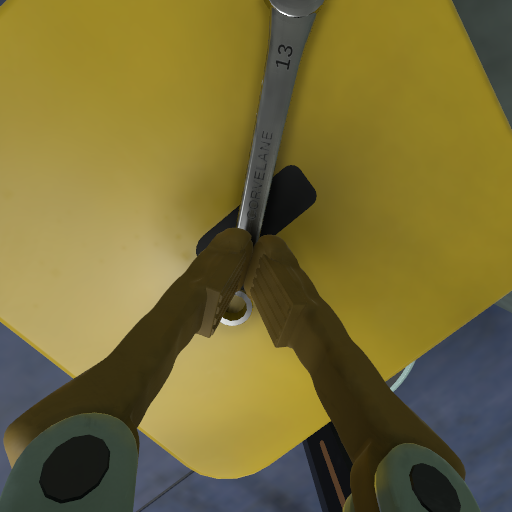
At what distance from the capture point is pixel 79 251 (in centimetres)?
15.1

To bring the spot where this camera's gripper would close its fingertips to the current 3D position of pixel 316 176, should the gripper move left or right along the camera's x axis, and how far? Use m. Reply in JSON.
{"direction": "right", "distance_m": 0.034}

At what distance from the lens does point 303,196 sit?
154mm

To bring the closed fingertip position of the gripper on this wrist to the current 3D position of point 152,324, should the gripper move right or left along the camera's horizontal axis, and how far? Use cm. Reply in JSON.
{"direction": "left", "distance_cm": 2.3}

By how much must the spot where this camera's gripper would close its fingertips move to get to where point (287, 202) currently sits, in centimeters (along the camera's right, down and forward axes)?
(2.0, -2.8, 1.9)

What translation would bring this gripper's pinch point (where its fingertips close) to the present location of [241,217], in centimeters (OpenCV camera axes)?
(-0.3, -2.0, 1.2)

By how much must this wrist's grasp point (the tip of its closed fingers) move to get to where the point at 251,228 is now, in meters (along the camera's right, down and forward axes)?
(0.001, -0.015, 0.014)

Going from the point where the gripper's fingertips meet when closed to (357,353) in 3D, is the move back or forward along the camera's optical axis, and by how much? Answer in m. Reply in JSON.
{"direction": "back", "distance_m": 0.048}

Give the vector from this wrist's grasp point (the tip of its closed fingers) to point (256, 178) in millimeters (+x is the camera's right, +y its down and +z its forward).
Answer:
(4, -38, 8)

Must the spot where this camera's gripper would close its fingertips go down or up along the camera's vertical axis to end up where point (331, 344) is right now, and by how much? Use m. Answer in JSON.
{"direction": "down", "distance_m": 0.025}

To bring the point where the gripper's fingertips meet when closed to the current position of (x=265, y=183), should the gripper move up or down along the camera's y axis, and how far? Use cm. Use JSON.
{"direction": "up", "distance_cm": 3.6}

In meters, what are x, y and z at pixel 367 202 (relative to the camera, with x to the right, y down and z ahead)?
(0.059, -0.028, 0.159)

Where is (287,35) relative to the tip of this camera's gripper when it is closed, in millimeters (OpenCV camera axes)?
(17, -95, -6)

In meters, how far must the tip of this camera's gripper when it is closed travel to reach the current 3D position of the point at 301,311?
0.043

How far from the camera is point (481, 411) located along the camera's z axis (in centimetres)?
108.8

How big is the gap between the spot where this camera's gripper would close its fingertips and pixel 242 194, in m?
0.033

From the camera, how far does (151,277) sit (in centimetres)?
15.8

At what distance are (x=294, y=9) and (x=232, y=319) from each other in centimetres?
14.4
